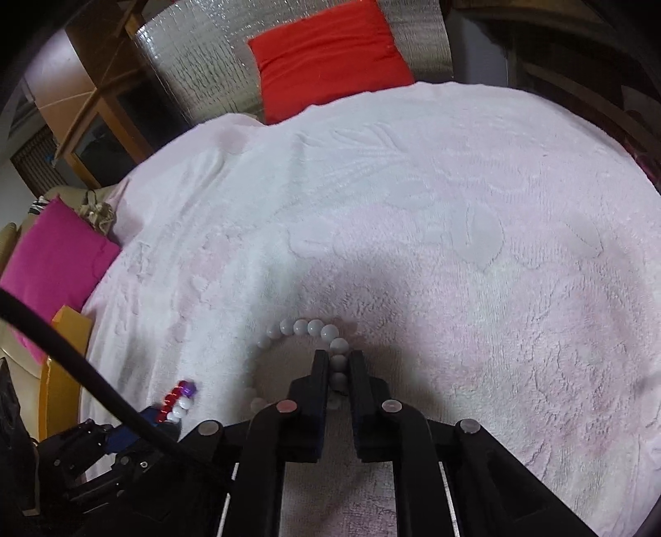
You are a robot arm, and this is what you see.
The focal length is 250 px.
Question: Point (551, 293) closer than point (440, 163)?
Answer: Yes

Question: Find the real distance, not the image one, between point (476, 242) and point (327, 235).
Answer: Approximately 10.1 centimetres

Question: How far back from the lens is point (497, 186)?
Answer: Approximately 15.7 centimetres

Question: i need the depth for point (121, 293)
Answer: Approximately 26.2 centimetres

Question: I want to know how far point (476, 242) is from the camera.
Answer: Approximately 13.8 centimetres

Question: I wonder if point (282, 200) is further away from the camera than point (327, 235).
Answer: Yes

